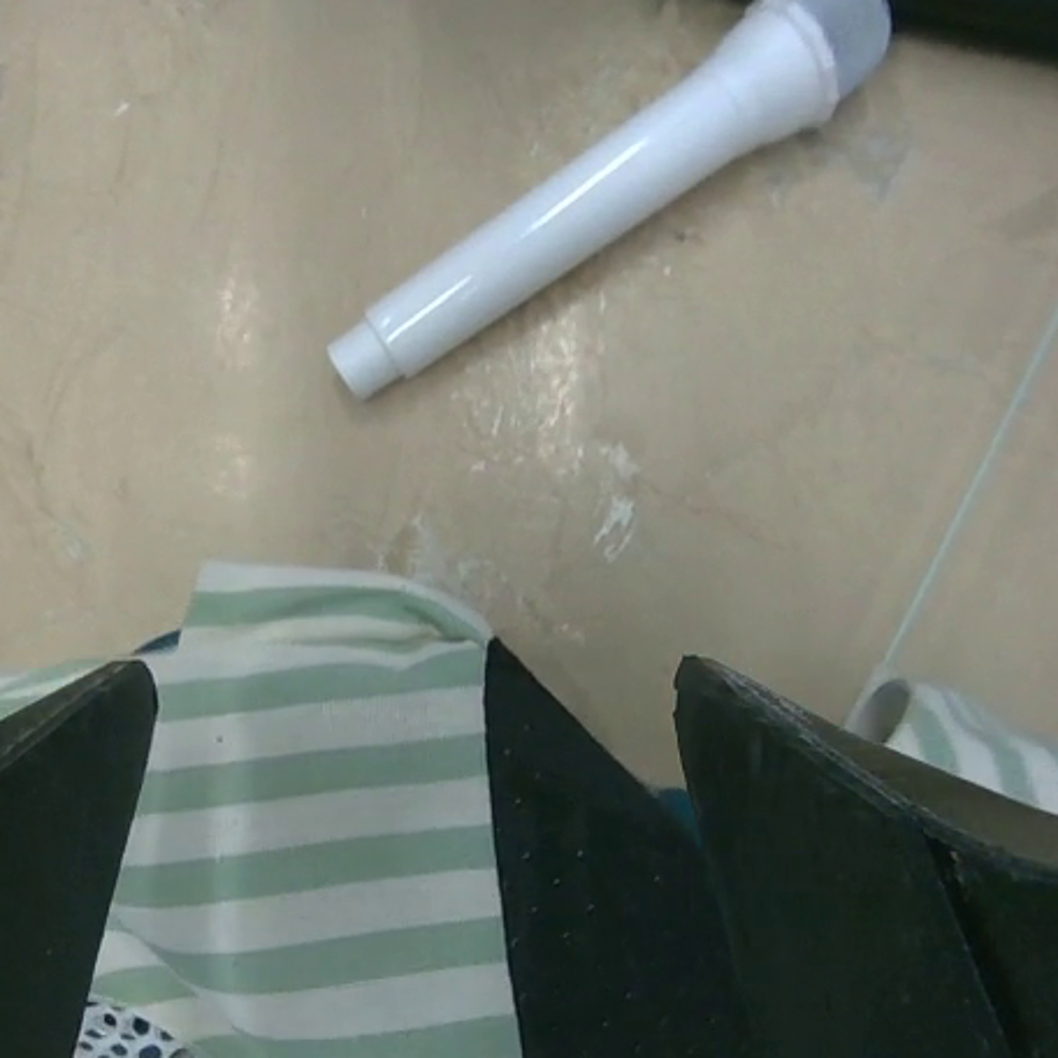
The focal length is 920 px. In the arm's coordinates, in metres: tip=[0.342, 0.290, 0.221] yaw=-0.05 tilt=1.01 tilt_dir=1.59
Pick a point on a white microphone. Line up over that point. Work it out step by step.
White microphone: at (778, 75)
Spot straight below the gripper: (479, 688)
Gap right in the picture ≈ 0.111 m
Gap up in the picture ≈ 0.215 m
Picture right, in the arm's axes = (cos(yaw), sin(yaw)) = (cos(-0.05), sin(-0.05)) = (0.999, -0.050)
Picture up, in the arm's axes = (-sin(yaw), cos(yaw)) = (0.050, 0.999)
Move = gap right × picture right + gap up × picture up = 0.111 × (0.999, -0.050) + 0.215 × (0.050, 0.999) = (0.122, 0.209) m
Goal = tip + move = (0.342, 0.290) + (0.122, 0.209) = (0.464, 0.499) m
Length of the move = √(0.122² + 0.209²) = 0.242 m
Already lined up (within 0.02 m)? 0.242 ≥ 0.02, so no
